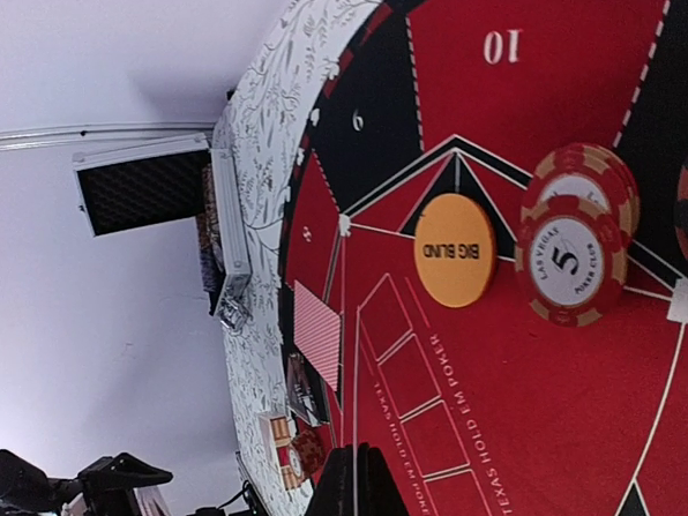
range to the spot at (308, 271): 12.3 inches
the spot at (88, 451)-the spot at (630, 182) closer to camera: The spot at (630, 182)
the spot at (464, 111) depth estimate: 6.0 inches
